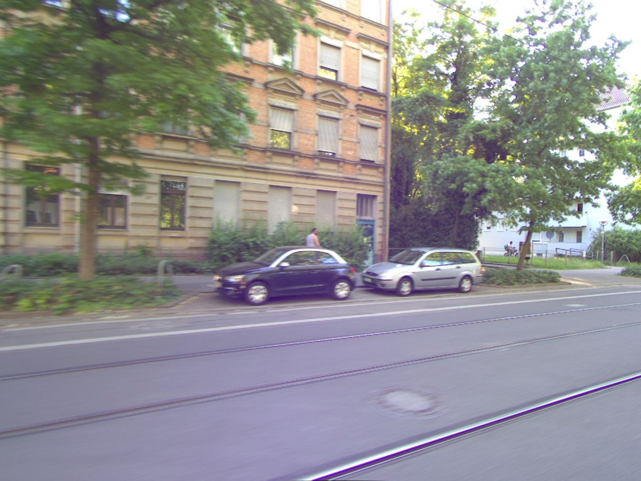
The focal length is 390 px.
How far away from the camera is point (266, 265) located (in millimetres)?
10257

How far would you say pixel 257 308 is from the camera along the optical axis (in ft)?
32.7

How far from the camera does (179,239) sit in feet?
51.2

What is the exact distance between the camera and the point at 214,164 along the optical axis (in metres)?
16.1

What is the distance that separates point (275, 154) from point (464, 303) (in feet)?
34.8

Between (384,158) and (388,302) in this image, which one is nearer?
(388,302)

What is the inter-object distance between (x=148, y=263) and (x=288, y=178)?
6.74m

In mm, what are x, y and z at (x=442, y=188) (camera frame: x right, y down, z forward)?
(6804, -2804, 21635)

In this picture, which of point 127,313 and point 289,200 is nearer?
point 127,313

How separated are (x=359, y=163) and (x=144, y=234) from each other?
33.2 ft

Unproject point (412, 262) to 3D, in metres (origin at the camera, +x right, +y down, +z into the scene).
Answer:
(2.96, 0.68, 12.48)

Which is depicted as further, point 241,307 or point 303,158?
point 303,158

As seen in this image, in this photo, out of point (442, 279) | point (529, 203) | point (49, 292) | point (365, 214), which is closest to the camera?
point (49, 292)

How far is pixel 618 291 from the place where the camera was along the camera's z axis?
42.1 feet

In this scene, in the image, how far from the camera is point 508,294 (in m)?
12.1

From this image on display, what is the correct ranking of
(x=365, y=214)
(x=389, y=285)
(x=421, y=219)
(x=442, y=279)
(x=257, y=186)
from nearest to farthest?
(x=389, y=285) < (x=442, y=279) < (x=257, y=186) < (x=365, y=214) < (x=421, y=219)

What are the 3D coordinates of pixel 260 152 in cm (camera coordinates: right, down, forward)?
(-255, -362, 1700)

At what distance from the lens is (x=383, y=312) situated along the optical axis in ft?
26.9

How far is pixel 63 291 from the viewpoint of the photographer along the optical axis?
850 centimetres

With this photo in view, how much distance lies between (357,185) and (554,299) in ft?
35.2

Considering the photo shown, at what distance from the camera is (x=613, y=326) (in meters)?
7.01

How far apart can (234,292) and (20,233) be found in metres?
8.35

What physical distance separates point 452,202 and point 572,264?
11.3 meters
